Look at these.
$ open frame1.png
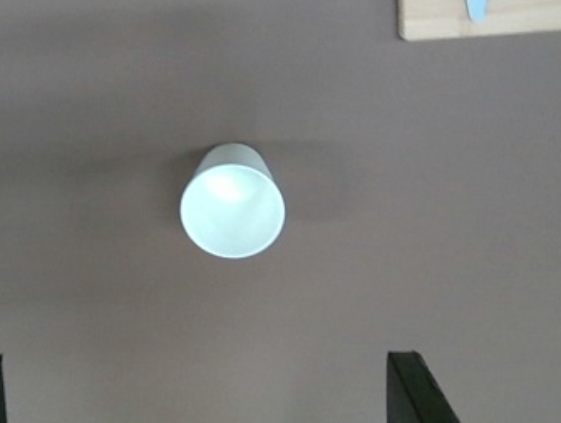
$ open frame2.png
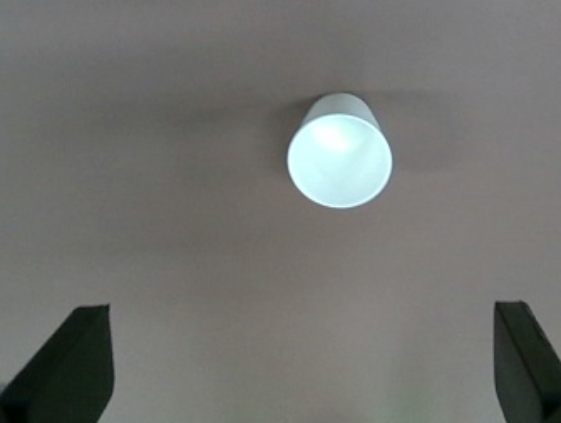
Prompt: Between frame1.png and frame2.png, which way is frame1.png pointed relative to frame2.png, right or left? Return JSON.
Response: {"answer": "right"}

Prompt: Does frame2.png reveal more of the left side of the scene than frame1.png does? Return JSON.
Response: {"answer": "yes"}

